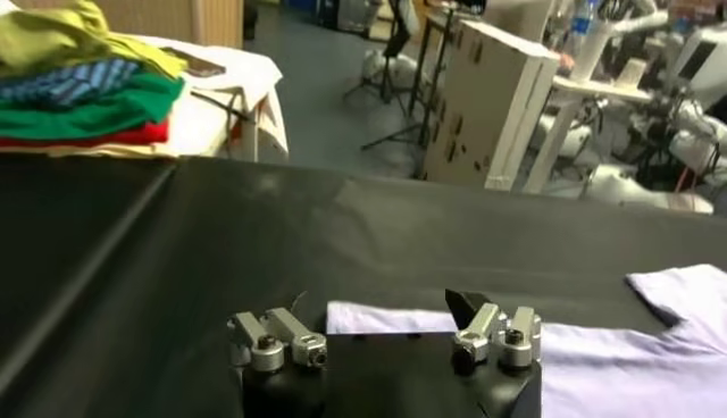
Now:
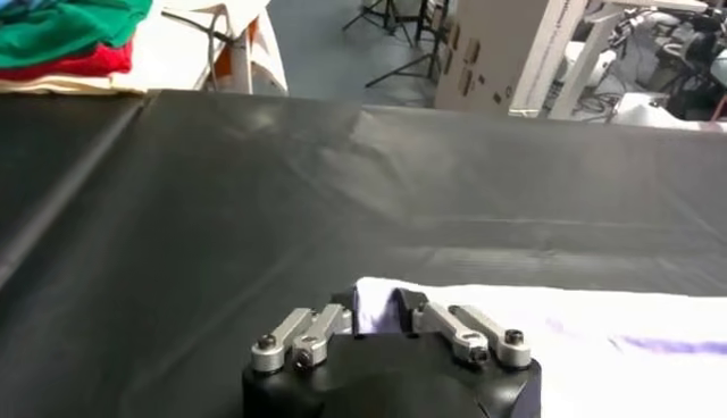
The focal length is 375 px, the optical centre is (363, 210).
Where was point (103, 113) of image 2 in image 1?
[145, 173]
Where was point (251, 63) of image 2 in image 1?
[258, 130]
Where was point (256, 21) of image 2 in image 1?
[266, 97]
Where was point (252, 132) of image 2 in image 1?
[259, 193]
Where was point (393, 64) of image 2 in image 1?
[387, 130]
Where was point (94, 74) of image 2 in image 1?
[140, 143]
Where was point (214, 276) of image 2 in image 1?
[226, 297]
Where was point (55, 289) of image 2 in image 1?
[113, 300]
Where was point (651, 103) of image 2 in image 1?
[621, 175]
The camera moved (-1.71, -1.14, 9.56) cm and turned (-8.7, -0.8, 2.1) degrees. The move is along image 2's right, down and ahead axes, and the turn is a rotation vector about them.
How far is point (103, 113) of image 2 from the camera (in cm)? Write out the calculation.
Match in image 1: (145, 173)
Lens distortion: small
Corrected for the turn = (145, 173) rotated by (8.7, 0.8, -2.1) degrees = (144, 123)
Parallax in x = 144 - 103 = 41 px
Pixels from centre = 144 - 363 = -219 px
Depth = (focal length * move right - pixels from centre * move ahead) / parallax = (375 * (-1.71) - (-219) * 9.56) / 41 = (-641.25 - (-2093.64)) / 41 = 1452.39 / 41 = 35.4 cm
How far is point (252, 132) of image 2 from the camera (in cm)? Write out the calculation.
Match in image 1: (259, 193)
Lens distortion: small
Corrected for the turn = (259, 193) rotated by (8.7, 0.8, -2.1) degrees = (261, 139)
Parallax in x = 261 - 252 = 9 px, too small to triangulate
Depth ~ 35.2 cm
